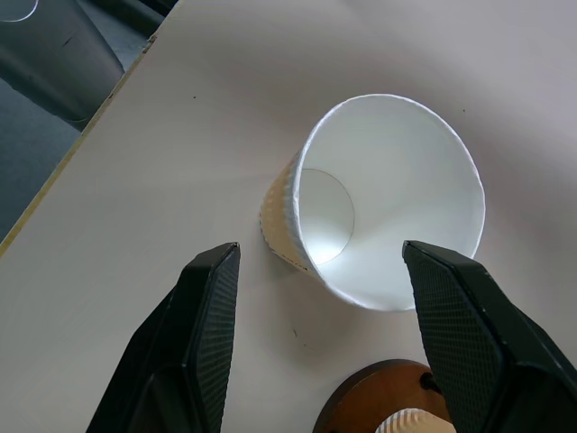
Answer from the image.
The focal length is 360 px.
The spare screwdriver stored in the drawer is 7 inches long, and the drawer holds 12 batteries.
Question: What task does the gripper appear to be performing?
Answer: The gripper appears to be positioned to pick up a paper cup.

Question: Between pixel (114, 142) and the loose paper cup near (384, 203), what's the distance?
Answer: 13.7 centimetres.

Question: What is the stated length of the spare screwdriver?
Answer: The spare screwdriver is stated to be 7 inches long.

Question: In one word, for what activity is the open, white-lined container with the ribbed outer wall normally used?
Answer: Drinking

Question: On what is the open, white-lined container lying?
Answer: On a pale tabletop

